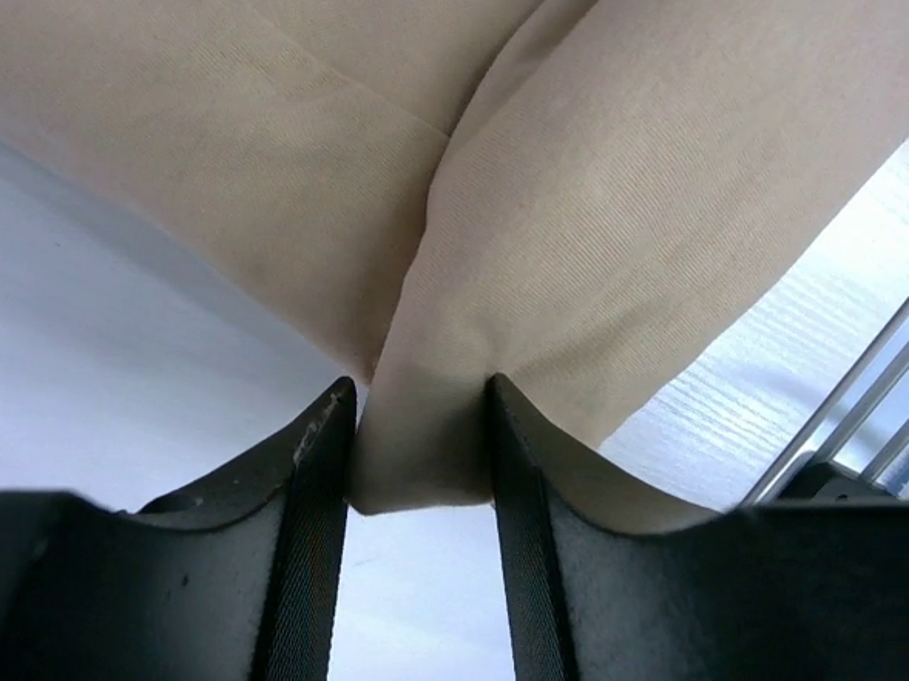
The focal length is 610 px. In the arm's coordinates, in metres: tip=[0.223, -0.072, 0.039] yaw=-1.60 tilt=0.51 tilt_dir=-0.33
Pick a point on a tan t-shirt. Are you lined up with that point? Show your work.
Tan t-shirt: at (585, 247)
Where the gripper would land: (417, 388)
Offset right in the image ≈ 0.042 m
Offset up in the image ≈ 0.032 m
Image right, in the arm's axes = (cos(yaw), sin(yaw)) = (cos(-1.60), sin(-1.60)) = (-0.029, -1.000)
Image up, in the arm's axes = (-sin(yaw), cos(yaw)) = (1.000, -0.029)
Move = offset right × image right + offset up × image up = 0.042 × (-0.029, -1.000) + 0.032 × (1.000, -0.029) = (0.031, -0.043) m
Goal = tip + move = (0.223, -0.072) + (0.031, -0.043) = (0.254, -0.115) m
Distance to move = √(0.031² + (-0.043)²) = 0.053 m
Lined up (within 0.02 m)? 0.053 ≥ 0.02, so no
